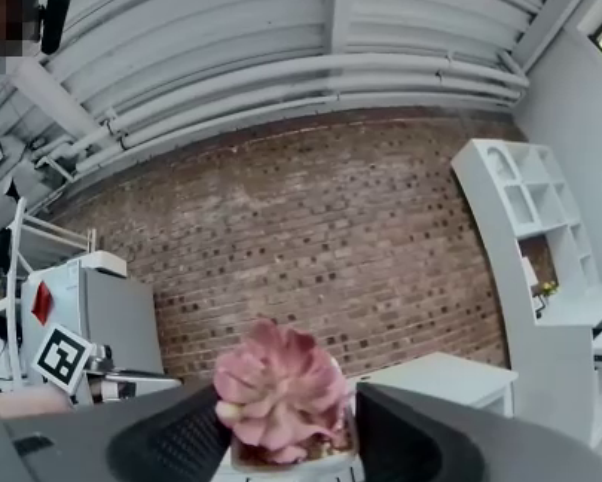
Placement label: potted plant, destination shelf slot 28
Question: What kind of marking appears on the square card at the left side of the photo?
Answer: A black-and-white square marker pattern

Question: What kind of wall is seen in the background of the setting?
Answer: The background features a brown brick wall with scattered darker bricks.

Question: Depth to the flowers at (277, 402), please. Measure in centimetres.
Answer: 7.0 cm

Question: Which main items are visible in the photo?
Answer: Potted succulent, white shelving unit, gripper, pipes

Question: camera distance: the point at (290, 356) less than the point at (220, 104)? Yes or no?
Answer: yes

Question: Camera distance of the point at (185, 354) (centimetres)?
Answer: 112.5 cm

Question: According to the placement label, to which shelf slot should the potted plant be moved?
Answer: Shelf slot 28

